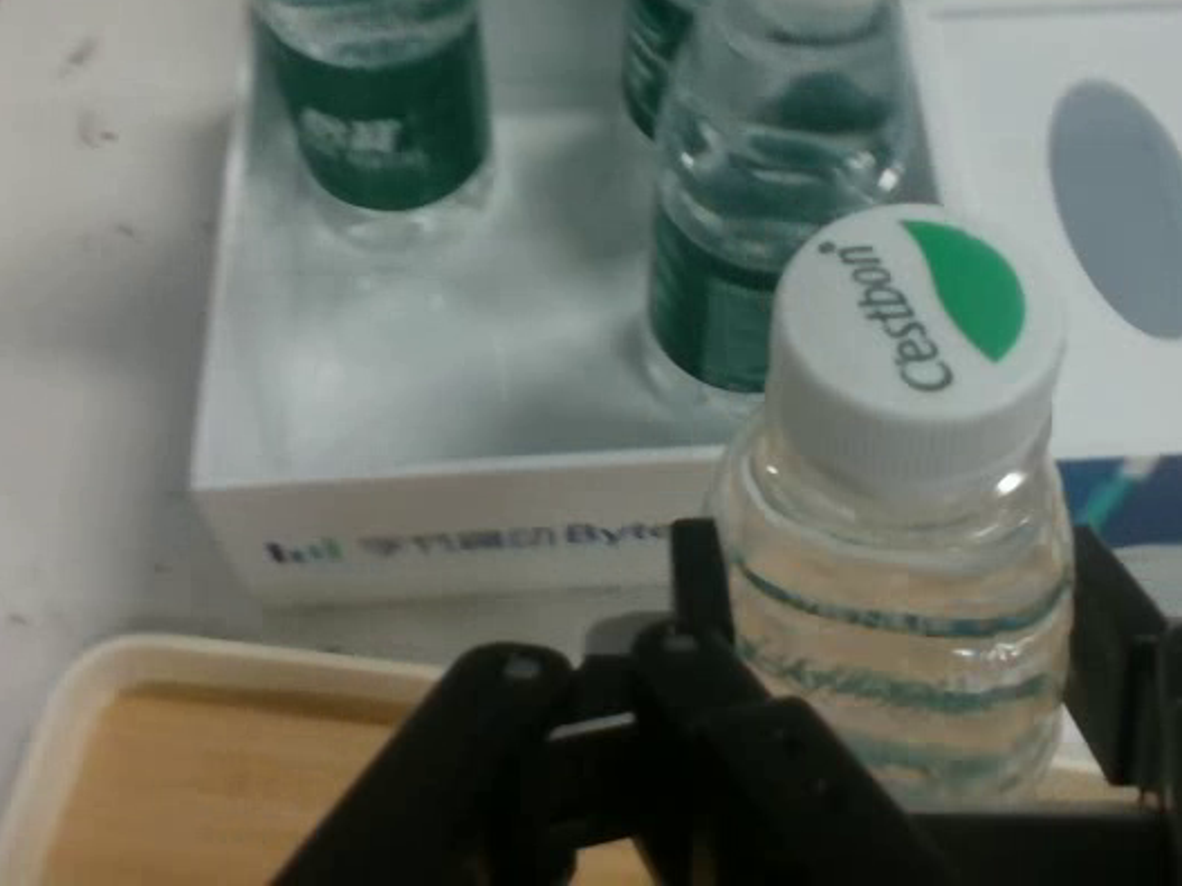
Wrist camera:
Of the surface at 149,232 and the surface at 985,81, the surface at 149,232 is lower.
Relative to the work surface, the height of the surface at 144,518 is 0.0 cm.
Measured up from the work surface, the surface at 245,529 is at 5.4 cm.
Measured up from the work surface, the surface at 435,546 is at 3.5 cm.
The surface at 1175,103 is 7.0 cm above the work surface.
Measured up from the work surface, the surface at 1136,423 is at 7.0 cm.
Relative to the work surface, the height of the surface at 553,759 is 24.1 cm.
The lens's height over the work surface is 36.9 cm.
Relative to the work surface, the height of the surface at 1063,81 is 6.9 cm.
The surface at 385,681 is 1.7 cm above the work surface.
